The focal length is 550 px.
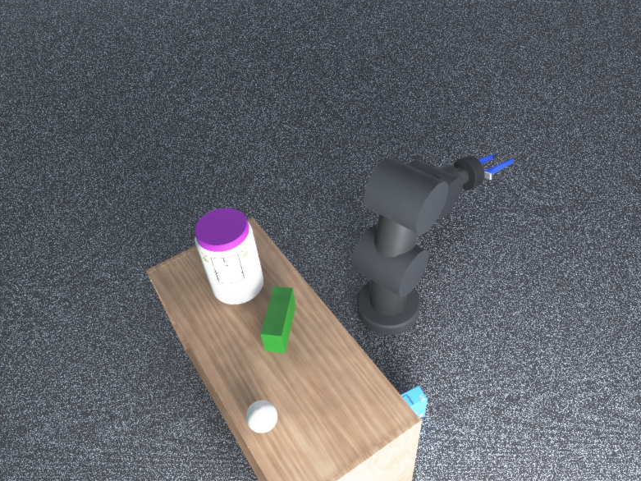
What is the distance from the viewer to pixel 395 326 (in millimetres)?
1143

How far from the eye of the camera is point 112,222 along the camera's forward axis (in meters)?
1.46

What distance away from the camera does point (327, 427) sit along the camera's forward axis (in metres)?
0.76

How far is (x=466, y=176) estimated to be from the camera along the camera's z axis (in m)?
1.31

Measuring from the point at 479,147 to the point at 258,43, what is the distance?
37.47 inches

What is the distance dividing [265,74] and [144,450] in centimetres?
130.1

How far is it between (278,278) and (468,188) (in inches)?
24.25

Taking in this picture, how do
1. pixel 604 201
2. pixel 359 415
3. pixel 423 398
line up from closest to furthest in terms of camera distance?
pixel 359 415 < pixel 423 398 < pixel 604 201

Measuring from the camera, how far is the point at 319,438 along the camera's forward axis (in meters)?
0.75

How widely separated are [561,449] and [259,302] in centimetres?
60.7

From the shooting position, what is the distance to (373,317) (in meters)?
1.16

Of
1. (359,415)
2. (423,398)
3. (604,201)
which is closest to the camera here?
(359,415)

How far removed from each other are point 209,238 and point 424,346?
55.3 cm

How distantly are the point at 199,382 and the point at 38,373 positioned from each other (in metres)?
0.35

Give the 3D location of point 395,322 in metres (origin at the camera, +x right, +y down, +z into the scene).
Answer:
(0.156, 0.173, 1.147)

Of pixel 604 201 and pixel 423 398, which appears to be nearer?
pixel 423 398

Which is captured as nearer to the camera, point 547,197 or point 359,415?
point 359,415

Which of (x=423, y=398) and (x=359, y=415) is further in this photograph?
(x=423, y=398)

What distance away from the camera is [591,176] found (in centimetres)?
145.0

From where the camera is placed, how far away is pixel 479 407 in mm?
1049

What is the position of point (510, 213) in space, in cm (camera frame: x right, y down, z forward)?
(47.7, -6.7, 137.9)

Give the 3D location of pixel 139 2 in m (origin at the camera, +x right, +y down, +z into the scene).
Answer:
(-0.773, -1.012, 2.335)

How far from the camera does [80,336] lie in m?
1.22
